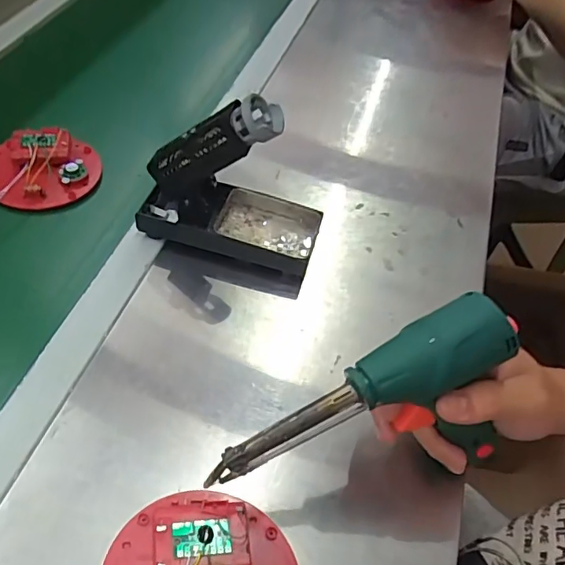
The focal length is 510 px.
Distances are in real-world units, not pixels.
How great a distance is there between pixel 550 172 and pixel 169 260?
0.826 meters

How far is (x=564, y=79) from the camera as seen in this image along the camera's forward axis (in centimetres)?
105.4

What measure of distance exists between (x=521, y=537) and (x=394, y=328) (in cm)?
19.1

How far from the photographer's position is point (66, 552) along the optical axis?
0.942 feet

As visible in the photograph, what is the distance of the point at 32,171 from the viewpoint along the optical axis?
0.535 m

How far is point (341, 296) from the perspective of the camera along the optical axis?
47.8 cm

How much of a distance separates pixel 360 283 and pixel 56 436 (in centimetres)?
29.9

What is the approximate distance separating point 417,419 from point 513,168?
0.853m

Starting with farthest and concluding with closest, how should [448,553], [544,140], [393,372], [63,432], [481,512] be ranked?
1. [544,140]
2. [481,512]
3. [448,553]
4. [63,432]
5. [393,372]

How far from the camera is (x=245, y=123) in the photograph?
422 mm

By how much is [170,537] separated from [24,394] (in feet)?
0.540

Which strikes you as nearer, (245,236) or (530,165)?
(245,236)

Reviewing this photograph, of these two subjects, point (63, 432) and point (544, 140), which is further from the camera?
point (544, 140)

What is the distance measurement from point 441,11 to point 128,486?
3.355 ft

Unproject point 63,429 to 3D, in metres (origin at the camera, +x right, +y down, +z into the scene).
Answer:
(-0.161, 0.108, 0.344)

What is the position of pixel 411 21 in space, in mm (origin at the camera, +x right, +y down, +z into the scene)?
(216, -447, 1043)

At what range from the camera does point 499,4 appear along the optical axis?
106.3 centimetres

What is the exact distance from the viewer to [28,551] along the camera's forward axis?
0.283 m

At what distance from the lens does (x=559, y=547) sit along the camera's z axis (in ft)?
1.083

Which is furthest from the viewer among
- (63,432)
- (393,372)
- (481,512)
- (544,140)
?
(544,140)

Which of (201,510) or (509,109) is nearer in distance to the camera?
(201,510)

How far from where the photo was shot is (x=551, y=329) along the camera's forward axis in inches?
48.51

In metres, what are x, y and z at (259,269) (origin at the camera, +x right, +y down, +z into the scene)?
(-0.025, -0.008, 0.486)
